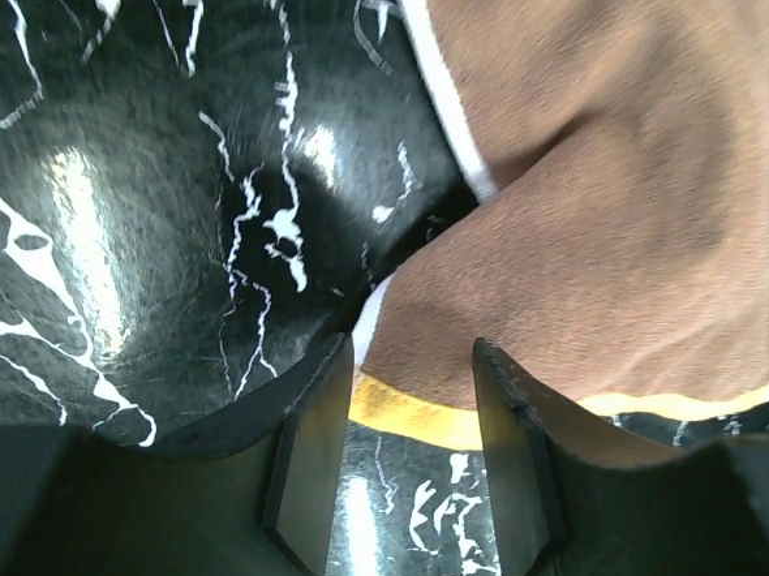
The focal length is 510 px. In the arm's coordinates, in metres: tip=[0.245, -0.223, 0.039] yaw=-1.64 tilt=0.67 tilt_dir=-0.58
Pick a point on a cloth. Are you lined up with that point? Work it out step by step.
Cloth: at (635, 114)
Where the gripper would land, going straight down: (403, 341)
Offset right in the picture ≈ 0.083 m
Offset up in the picture ≈ 0.069 m
Picture right, in the arm's axes = (cos(yaw), sin(yaw)) = (cos(-1.64), sin(-1.64)) = (-0.069, -0.998)
Picture up, in the arm's axes = (-sin(yaw), cos(yaw)) = (0.998, -0.069)
Move = offset right * picture right + offset up * picture up = 0.083 * (-0.069, -0.998) + 0.069 * (0.998, -0.069) = (0.063, -0.088) m
New position = tip + move = (0.245, -0.223) + (0.063, -0.088) = (0.308, -0.311) m
Distance to move = sqrt(0.063^2 + (-0.088)^2) = 0.108 m
Lined up (within 0.02 m)? 0.108 >= 0.02, so no
